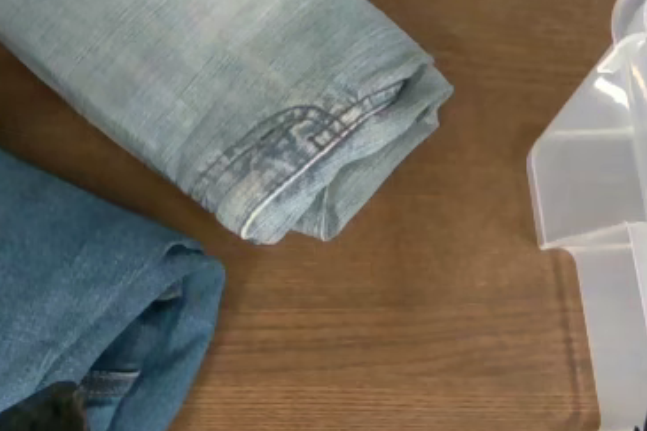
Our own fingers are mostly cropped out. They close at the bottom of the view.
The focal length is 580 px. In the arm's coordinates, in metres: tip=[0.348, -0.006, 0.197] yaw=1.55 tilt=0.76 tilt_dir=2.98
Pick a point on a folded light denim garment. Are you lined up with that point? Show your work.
Folded light denim garment: pixel (195, 55)
Going straight down, the gripper lands at: (314, 390)
Gap right in the picture ≈ -0.068 m
Gap up in the picture ≈ 0.160 m
Picture right, in the arm's axes = (cos(yaw), sin(yaw)) = (cos(1.55), sin(1.55)) = (0.021, 1.000)
Picture up, in the arm's axes = (-sin(yaw), cos(yaw)) = (-1.000, 0.021)
Move = gap right × picture right + gap up × picture up = -0.068 × (0.021, 1.000) + 0.160 × (-1.000, 0.021) = (-0.161, -0.065) m
Target = tip + move = (0.348, -0.006) + (-0.161, -0.065) = (0.187, -0.071) m
Distance to move = √((-0.161)² + (-0.065)²) = 0.174 m
Lined up (within 0.02 m)? 0.174 ≥ 0.02, so no
